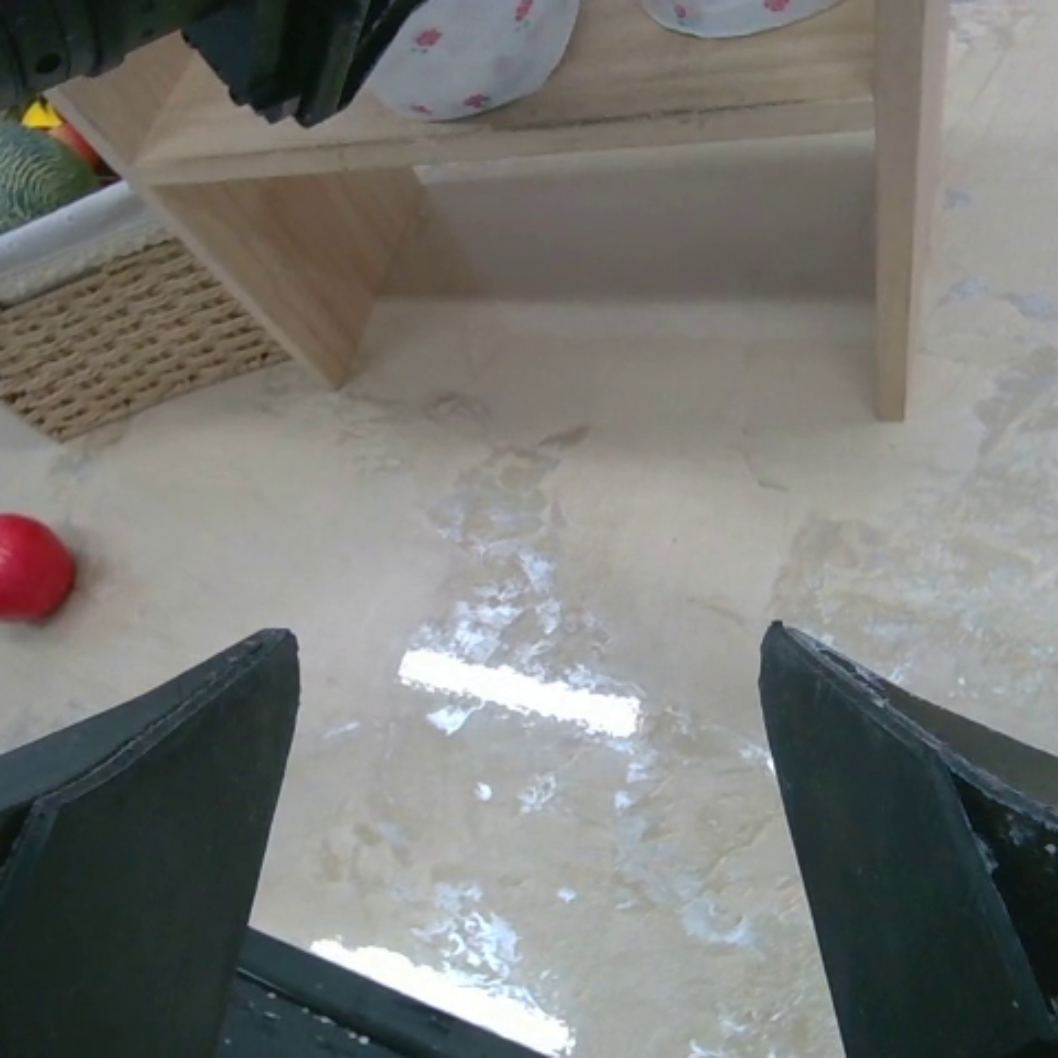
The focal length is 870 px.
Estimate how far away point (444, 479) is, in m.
0.570
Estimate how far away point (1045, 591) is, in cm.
41.8
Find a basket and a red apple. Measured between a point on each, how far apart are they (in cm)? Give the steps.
Basket: pixel (82, 318), depth ≈ 61.0 cm
Red apple: pixel (9, 571), depth ≈ 59.2 cm
Gap across the image ≈ 18.4 cm
Depth gap = 61.0 - 59.2 = 1.8 cm
Distance = √(gap across the image² + depth gap²) = √(18.4² + 1.8²) = 18.5 cm
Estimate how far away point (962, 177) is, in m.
0.532
